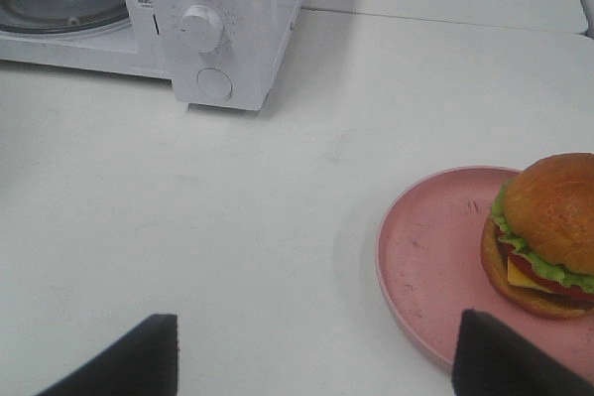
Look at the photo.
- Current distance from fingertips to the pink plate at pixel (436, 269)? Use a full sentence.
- The distance from the fingertips to the pink plate at pixel (436, 269) is 30.5 cm.
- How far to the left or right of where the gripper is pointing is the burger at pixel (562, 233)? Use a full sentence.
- Measured left/right from the fingertips, the burger at pixel (562, 233) sits 16.7 cm to the right.
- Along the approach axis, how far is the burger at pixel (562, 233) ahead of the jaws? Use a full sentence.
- In the pointing direction, the distance still to close between the jaws and the burger at pixel (562, 233) is 20.3 cm.
